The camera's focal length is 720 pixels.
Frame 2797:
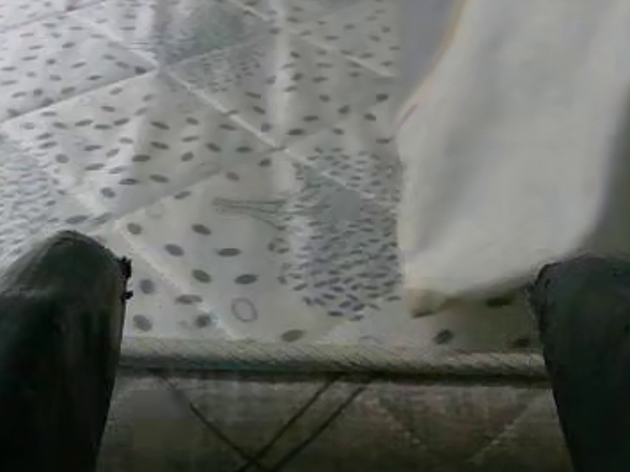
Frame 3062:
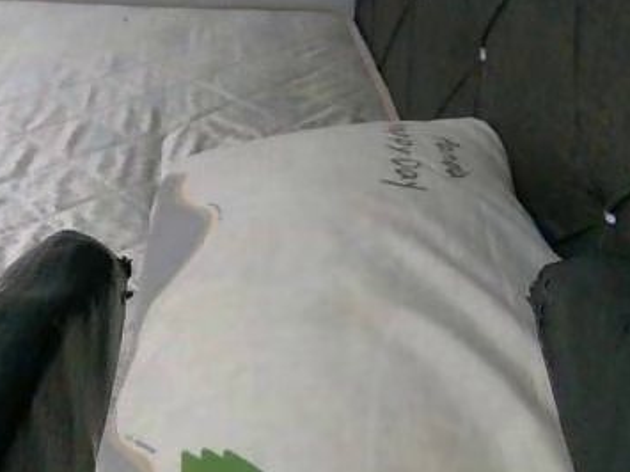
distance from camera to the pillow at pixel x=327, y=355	0.382 metres.
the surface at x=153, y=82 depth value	1.059 metres.
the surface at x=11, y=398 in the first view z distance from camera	0.063 metres.
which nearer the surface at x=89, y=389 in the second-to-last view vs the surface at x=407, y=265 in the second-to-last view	The surface at x=89, y=389 in the second-to-last view.
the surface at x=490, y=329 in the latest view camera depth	0.390 metres.
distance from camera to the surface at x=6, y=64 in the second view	1.071 metres.
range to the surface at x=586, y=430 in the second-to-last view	0.089 metres.
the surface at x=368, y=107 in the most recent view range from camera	1.043 metres.
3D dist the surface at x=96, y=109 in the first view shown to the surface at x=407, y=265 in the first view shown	0.208 metres.
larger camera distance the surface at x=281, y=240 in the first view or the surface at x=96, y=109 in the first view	The surface at x=96, y=109 in the first view.
